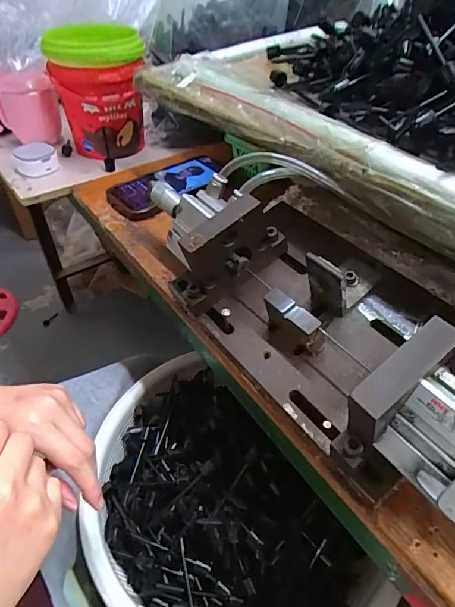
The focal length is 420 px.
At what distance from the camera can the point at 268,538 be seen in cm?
40.0

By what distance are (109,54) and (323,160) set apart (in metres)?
0.413

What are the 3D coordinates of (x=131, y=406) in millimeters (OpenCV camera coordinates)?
(-124, 132, 538)

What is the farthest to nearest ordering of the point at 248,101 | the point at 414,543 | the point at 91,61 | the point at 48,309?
the point at 48,309 → the point at 91,61 → the point at 248,101 → the point at 414,543

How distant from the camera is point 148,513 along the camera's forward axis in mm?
444

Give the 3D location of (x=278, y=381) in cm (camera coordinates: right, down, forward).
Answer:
(3.8, 5.8, 31.3)

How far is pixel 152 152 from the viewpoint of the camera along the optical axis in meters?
0.704

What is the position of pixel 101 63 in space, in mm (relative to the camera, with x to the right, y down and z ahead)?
(-172, -329, 572)

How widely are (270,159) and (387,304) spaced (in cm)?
15.2

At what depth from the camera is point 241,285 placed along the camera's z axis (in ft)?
1.205

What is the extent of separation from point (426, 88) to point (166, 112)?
1.421ft

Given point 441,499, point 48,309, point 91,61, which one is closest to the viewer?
point 441,499

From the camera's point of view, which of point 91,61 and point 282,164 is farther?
point 91,61

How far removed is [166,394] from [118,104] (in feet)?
1.348

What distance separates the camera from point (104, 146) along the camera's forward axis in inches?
23.94

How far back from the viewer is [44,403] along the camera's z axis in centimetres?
31.9

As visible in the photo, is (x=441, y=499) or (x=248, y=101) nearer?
(x=441, y=499)

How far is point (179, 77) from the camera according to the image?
0.474m

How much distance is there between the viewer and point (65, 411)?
0.328m

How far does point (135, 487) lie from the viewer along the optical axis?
450mm

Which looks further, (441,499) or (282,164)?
(282,164)

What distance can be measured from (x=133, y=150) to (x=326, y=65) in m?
0.326
